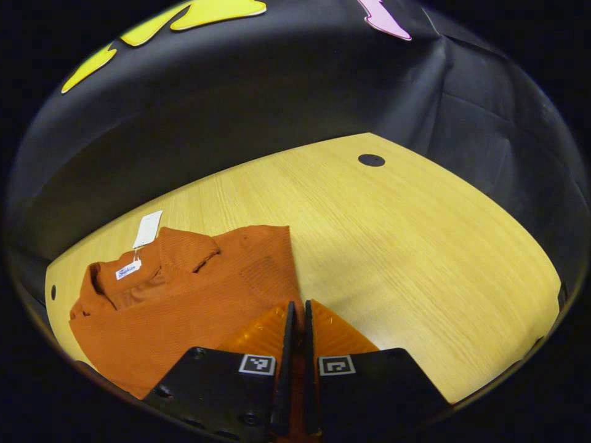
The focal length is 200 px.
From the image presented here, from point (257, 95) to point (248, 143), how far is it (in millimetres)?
109

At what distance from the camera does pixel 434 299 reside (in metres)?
0.153

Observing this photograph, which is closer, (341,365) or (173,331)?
(341,365)

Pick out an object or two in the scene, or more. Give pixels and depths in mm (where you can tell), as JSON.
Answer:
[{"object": "pale wooden worktop", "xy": [406, 247]}, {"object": "rust garment", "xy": [184, 301], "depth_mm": 168}]

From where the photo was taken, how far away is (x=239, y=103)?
274 mm

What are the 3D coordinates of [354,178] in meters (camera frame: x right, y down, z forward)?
(0.099, -0.084, 0.313)

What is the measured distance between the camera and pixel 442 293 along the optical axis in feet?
0.508

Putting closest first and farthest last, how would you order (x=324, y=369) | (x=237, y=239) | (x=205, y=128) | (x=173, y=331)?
(x=324, y=369) < (x=173, y=331) < (x=237, y=239) < (x=205, y=128)

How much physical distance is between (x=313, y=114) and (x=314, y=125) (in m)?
0.029

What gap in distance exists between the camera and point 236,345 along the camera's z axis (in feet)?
0.264

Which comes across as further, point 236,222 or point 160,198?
point 160,198

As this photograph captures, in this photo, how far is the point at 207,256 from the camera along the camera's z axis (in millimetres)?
208

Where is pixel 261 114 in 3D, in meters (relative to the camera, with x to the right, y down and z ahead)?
(-0.063, -0.216, 0.301)

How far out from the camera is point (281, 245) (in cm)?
21.6

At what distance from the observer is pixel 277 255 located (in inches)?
8.17

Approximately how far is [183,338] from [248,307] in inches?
3.17

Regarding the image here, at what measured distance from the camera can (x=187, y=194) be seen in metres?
0.334

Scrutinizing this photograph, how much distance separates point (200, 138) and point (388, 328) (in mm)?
411
